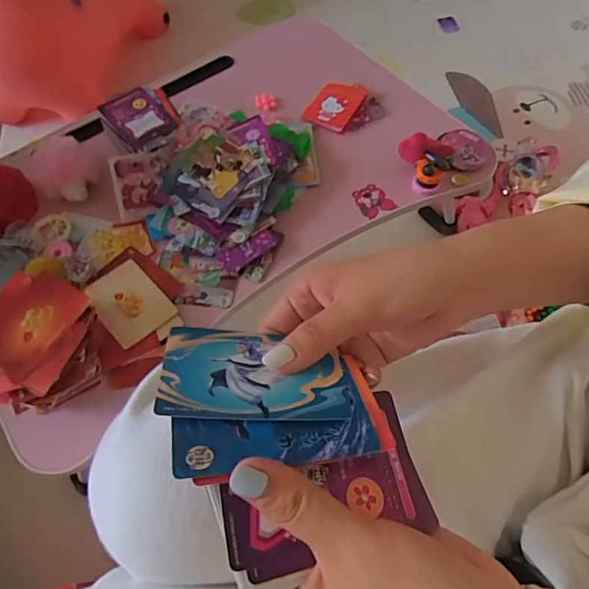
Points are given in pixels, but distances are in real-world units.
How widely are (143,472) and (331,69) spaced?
0.549 meters

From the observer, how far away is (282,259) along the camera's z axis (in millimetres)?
504

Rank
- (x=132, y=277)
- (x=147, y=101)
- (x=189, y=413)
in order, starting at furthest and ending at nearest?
(x=147, y=101) → (x=132, y=277) → (x=189, y=413)

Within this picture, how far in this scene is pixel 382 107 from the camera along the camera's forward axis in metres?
0.605

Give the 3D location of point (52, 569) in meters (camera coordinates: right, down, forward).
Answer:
(-0.316, 0.359, 0.629)

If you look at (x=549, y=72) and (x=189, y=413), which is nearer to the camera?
(x=189, y=413)

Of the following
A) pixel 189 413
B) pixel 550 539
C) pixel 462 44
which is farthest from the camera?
pixel 462 44

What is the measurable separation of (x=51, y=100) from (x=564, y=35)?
1066 millimetres

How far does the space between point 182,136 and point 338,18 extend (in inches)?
28.54

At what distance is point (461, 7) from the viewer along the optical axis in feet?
3.614

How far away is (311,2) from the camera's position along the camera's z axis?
1116mm

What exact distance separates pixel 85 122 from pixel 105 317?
10.99 inches

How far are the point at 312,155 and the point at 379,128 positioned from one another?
0.104 m

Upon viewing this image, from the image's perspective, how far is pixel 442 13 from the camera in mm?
1093

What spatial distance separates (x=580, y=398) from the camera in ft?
0.969

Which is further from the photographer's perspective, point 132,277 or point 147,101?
point 147,101

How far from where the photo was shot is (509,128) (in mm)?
931

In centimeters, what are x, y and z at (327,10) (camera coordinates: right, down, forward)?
(7.4, -65.2, 110.2)

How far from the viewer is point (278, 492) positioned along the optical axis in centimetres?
18.0

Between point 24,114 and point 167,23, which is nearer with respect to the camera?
point 24,114

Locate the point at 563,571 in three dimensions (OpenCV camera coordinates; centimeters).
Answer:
(14.9, 15.3, 26.6)

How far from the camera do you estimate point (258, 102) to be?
1.994 feet

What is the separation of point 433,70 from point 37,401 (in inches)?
39.67
